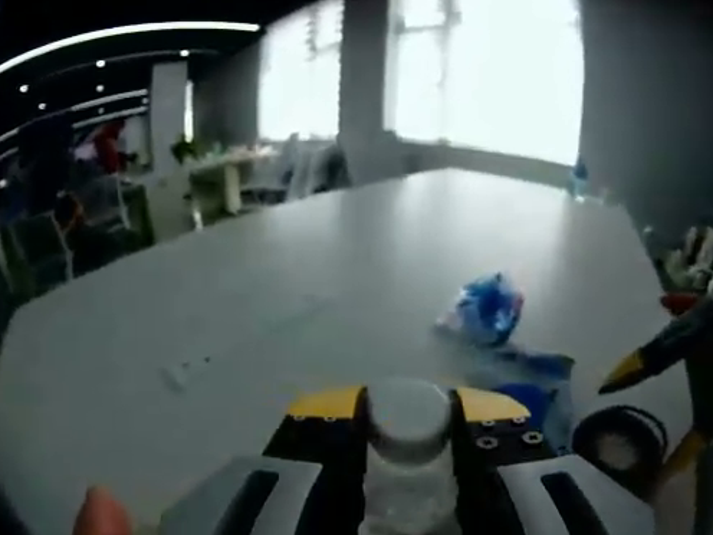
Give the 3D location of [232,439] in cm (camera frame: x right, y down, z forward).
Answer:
(-13.3, 17.1, 25.6)

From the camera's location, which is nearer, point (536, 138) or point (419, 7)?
point (536, 138)

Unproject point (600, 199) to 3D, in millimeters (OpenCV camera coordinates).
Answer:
(1375, -393, 1304)

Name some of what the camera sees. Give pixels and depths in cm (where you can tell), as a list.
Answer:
- clear plastic bottle [408, 459]
- blue packet [485, 308]: 40.3 cm
- cable coil [621, 437]
- bag [531, 387]: 27.7 cm

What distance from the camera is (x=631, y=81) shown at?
3.541 ft

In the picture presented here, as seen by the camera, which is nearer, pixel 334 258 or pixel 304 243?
pixel 334 258

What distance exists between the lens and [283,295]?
510mm

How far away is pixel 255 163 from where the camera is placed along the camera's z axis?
3002 mm

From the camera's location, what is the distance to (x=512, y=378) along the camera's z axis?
0.298 meters

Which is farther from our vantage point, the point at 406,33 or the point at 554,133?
the point at 406,33

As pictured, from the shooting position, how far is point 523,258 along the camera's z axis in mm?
615

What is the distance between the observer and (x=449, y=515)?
0.179 meters

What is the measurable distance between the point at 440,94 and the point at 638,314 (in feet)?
7.878

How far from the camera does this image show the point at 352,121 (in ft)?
9.423

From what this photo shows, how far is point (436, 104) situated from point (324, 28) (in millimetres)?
1836

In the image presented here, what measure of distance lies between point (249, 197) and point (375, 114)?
144.6 cm

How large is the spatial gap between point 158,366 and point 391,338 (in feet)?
1.091

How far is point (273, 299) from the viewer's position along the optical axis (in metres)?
0.497
